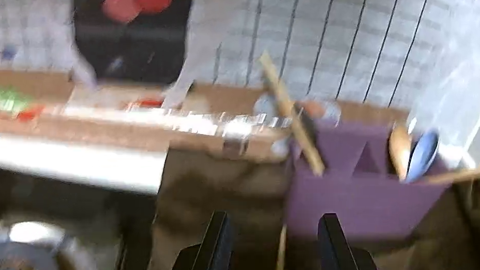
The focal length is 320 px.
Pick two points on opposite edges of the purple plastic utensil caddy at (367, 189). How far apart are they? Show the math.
True span ≈ 13.8 cm
Endpoints: (366, 238), (370, 125)
Span in pixels = sqrt((370 - 366)^2 + (238 - 125)^2) = 113 px
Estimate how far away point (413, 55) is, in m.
0.390
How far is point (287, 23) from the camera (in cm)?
35.9
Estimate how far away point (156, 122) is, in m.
0.415
